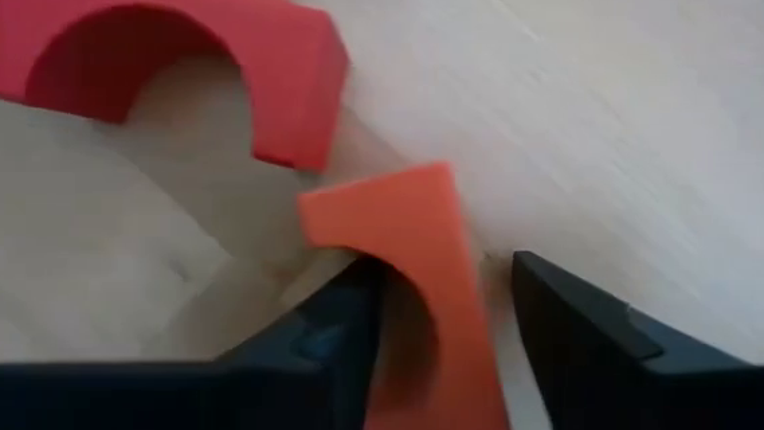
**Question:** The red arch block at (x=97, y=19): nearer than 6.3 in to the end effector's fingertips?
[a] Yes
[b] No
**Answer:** a

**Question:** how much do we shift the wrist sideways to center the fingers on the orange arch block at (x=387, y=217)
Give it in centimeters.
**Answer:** left 1.4 cm

